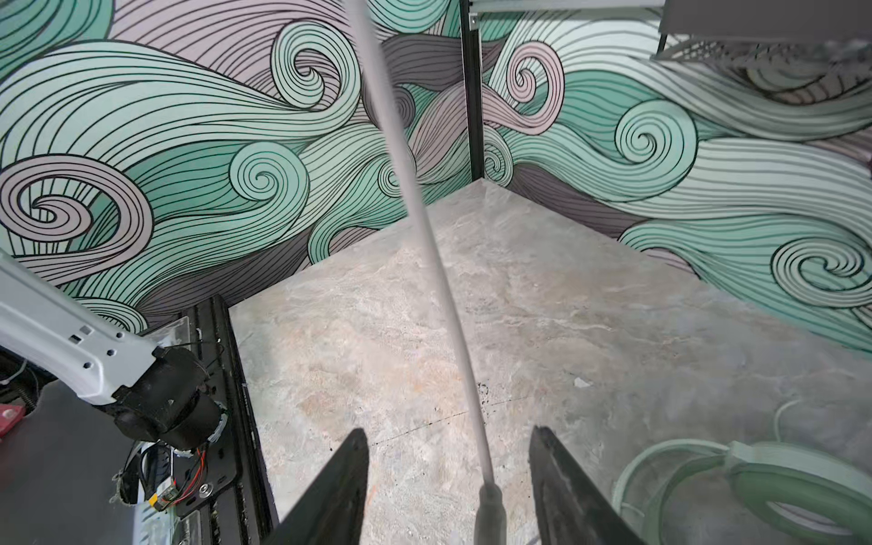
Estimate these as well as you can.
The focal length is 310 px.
What's the left/right, up/down, in/out move that gets the jaws onto the mint green headphones? A rough figure will do. Right 30 cm, down 19 cm, forward 9 cm
